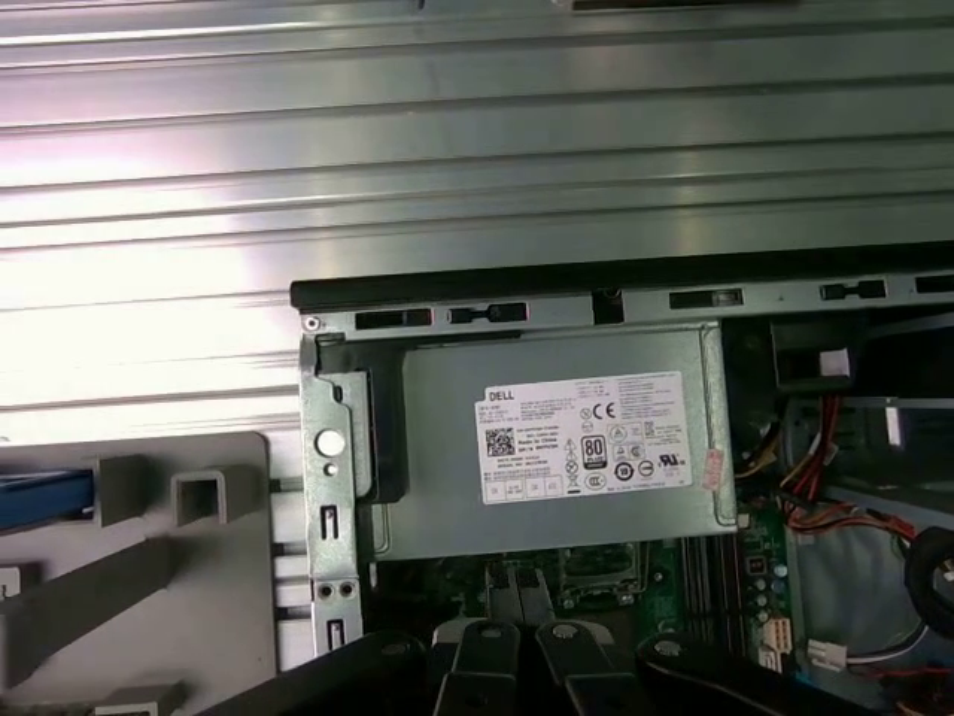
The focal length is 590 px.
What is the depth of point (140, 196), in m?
0.38
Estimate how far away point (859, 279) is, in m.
0.21
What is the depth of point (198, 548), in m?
0.36
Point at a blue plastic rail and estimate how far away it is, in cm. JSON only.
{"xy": [42, 498], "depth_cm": 28.7}
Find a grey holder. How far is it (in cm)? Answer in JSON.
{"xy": [163, 597], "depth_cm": 35.5}
